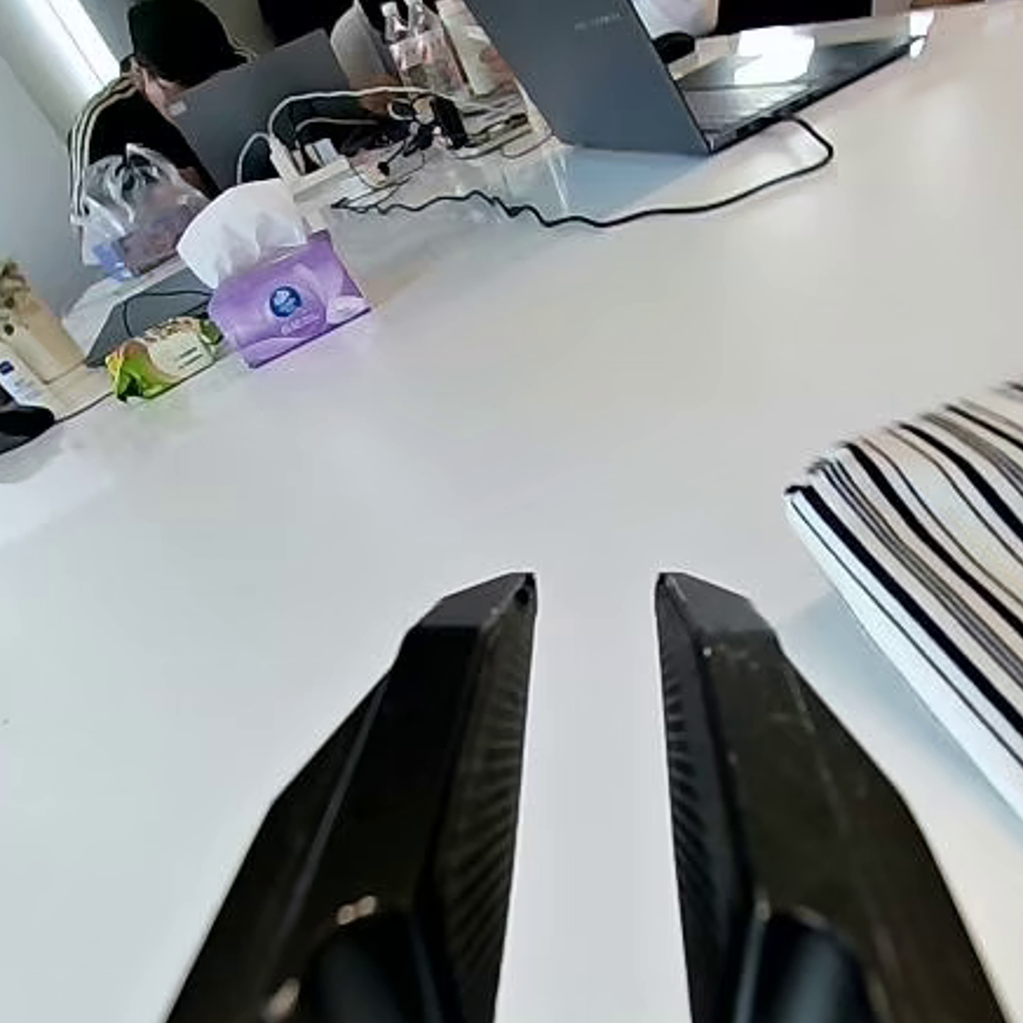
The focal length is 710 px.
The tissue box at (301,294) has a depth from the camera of 58.1 centimeters.
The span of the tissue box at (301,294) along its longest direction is 11.1 centimeters.
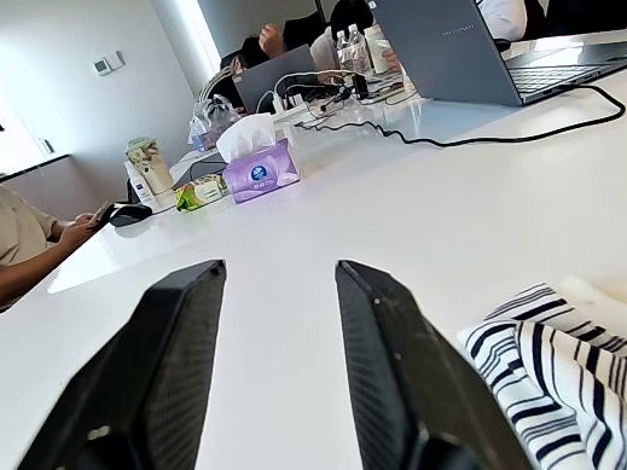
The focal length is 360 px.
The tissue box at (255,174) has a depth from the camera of 60.0 centimeters.
